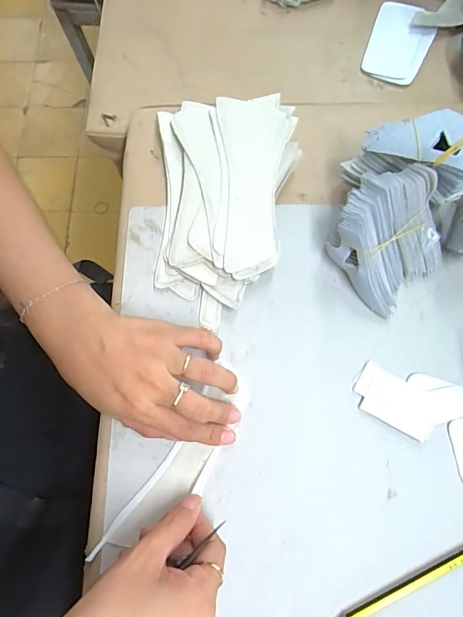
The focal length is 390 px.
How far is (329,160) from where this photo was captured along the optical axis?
1.223 ft

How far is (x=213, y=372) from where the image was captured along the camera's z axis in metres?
0.281

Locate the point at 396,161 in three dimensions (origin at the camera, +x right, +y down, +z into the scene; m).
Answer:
(0.137, -0.122, 0.327)

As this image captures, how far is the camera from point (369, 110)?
39.3 cm

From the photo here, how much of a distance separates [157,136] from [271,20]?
22.7cm

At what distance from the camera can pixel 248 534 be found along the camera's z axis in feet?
0.975

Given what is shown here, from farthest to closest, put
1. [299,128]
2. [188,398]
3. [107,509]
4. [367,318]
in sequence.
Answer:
[299,128], [367,318], [107,509], [188,398]

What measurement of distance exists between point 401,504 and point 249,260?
22.0cm

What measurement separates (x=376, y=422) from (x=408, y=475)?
0.044 metres

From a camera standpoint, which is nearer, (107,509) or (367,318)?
(107,509)

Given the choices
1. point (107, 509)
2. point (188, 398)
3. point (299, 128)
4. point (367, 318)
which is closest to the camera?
point (188, 398)

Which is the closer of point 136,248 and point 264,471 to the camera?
point 264,471

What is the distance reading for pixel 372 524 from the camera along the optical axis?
292mm

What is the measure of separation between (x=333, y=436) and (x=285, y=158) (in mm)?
241

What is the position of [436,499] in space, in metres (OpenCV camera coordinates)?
(0.152, 0.141, 0.292)

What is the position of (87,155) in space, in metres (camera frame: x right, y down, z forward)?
(-0.464, -0.495, 1.270)

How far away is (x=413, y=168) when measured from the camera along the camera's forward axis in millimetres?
306

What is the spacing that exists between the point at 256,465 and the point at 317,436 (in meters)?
0.054

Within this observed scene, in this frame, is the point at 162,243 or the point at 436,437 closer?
the point at 436,437

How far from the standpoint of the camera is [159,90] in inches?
16.88

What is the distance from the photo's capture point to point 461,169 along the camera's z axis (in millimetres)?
289

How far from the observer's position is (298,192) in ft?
1.193

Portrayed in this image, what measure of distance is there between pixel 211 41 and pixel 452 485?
19.71 inches
